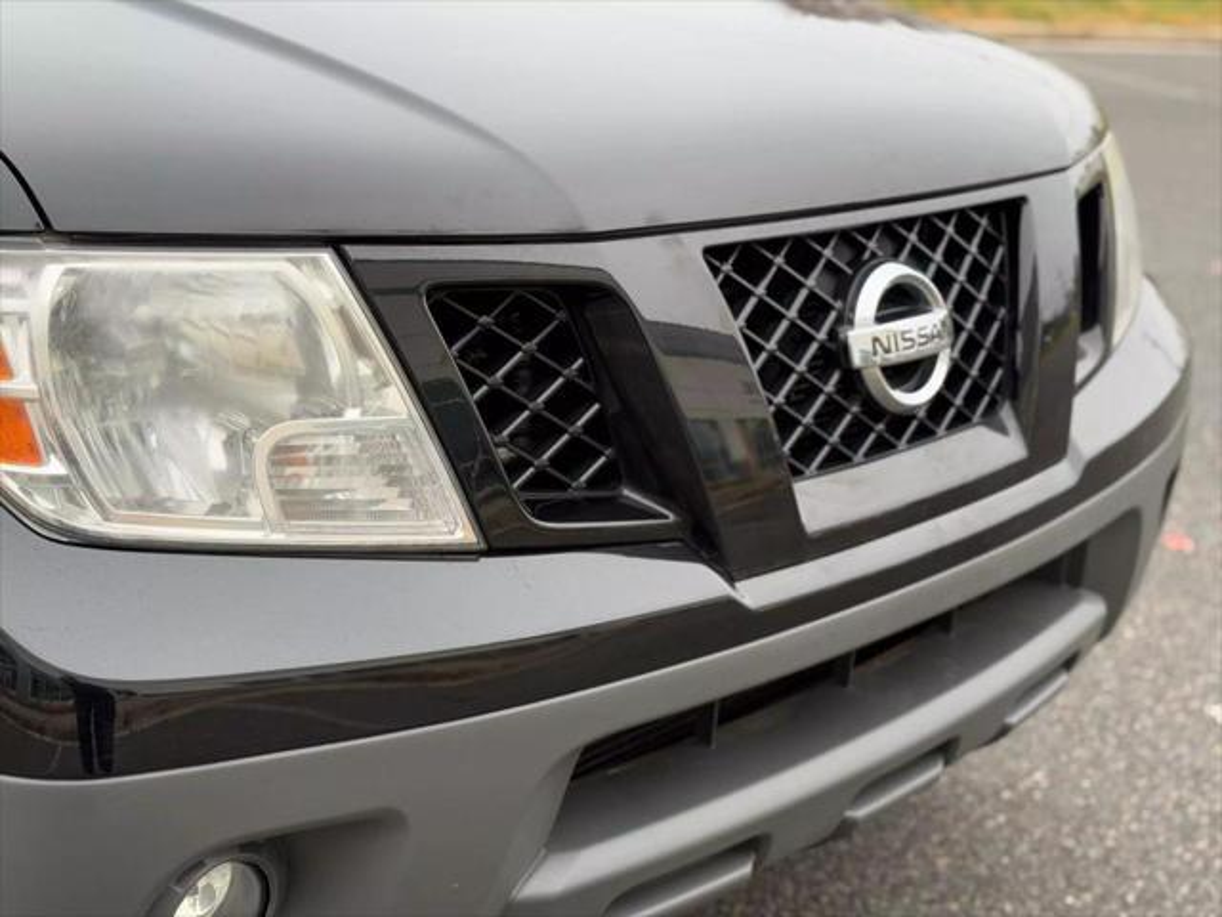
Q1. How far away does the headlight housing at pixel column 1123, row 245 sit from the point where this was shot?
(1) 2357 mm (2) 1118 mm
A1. (1) 2357 mm

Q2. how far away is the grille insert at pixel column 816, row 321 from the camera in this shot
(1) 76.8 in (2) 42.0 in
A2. (1) 76.8 in

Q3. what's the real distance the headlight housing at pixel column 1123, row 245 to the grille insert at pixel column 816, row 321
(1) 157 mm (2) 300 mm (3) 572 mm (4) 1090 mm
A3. (3) 572 mm

